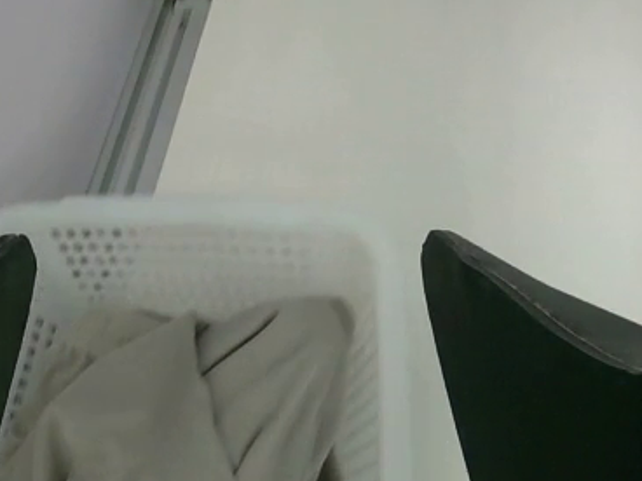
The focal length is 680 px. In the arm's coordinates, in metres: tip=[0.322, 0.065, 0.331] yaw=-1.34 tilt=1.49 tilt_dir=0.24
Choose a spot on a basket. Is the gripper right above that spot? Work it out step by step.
Basket: at (351, 476)
Going straight down, the gripper lands at: (321, 476)
Offset right in the image ≈ 0.016 m
Offset up in the image ≈ -0.001 m
Image right, in the arm's axes = (cos(yaw), sin(yaw)) = (cos(-1.34), sin(-1.34)) = (0.229, -0.973)
Image up, in the arm's axes = (-sin(yaw), cos(yaw)) = (0.973, 0.229)
Move = offset right × image right + offset up × image up = 0.016 × (0.229, -0.973) + (-0.001) × (0.973, 0.229) = (0.003, -0.016) m
Target = tip + move = (0.322, 0.065) + (0.003, -0.016) = (0.325, 0.049) m
Length of the move = √(0.003² + (-0.016)²) = 0.016 m
Lined up (within 0.02 m)? 0.016 < 0.02, so yes
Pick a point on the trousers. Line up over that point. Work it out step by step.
Trousers: at (177, 441)
Going straight down, the gripper lands at: (321, 476)
Offset right in the image ≈ -0.065 m
Offset up in the image ≈ 0.010 m
Image right, in the arm's axes = (cos(yaw), sin(yaw)) = (cos(-1.34), sin(-1.34)) = (0.229, -0.973)
Image up, in the arm's axes = (-sin(yaw), cos(yaw)) = (0.973, 0.229)
Move = offset right × image right + offset up × image up = -0.065 × (0.229, -0.973) + 0.010 × (0.973, 0.229) = (-0.005, 0.066) m
Target = tip + move = (0.322, 0.065) + (-0.005, 0.066) = (0.317, 0.131) m
Length of the move = √((-0.005)² + 0.066²) = 0.066 m
Lined up to begin with (within 0.02 m)? 0.066 ≥ 0.02, so no
